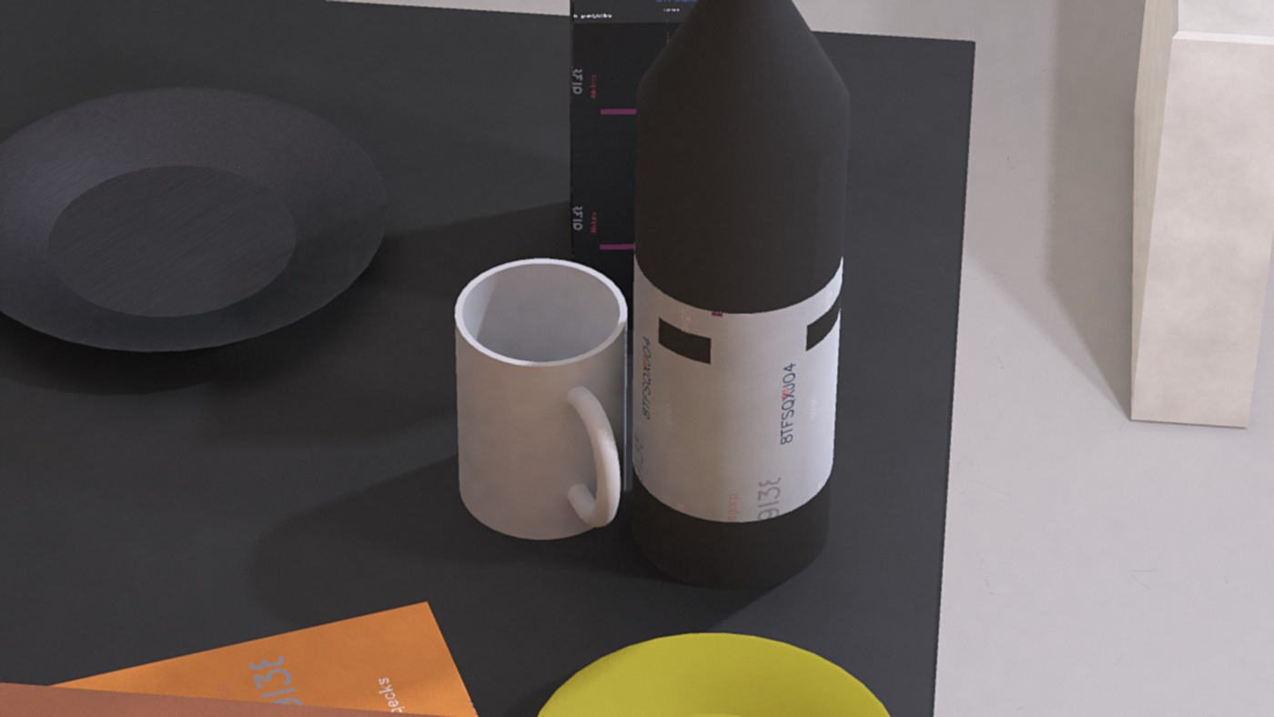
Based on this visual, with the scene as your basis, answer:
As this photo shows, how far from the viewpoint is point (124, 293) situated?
1.98 meters

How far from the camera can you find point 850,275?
200.4cm

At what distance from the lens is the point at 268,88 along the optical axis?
2.12 meters

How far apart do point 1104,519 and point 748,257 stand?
1.48m

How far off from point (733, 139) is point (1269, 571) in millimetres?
1508

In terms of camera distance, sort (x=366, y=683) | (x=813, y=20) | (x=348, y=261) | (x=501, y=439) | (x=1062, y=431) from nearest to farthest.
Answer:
(x=366, y=683) < (x=501, y=439) < (x=348, y=261) < (x=1062, y=431) < (x=813, y=20)

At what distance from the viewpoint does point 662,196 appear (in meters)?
1.71

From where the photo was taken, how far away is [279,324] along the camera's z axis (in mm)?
1941

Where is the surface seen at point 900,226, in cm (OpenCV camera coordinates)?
(12.8, -6.4, 203.4)

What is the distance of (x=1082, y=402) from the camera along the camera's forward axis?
10.682 ft

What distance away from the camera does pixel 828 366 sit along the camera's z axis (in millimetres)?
1781

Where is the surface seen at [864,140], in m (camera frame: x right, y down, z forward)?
(0.113, -0.109, 2.088)

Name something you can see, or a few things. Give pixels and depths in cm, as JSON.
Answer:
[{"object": "plate", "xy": [181, 218], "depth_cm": 202.8}]

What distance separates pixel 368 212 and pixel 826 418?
31.3cm

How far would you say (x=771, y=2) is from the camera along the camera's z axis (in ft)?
5.49

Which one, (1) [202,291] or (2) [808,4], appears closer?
(1) [202,291]

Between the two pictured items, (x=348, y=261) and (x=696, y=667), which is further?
(x=348, y=261)

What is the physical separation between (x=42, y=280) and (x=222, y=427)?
13.4cm
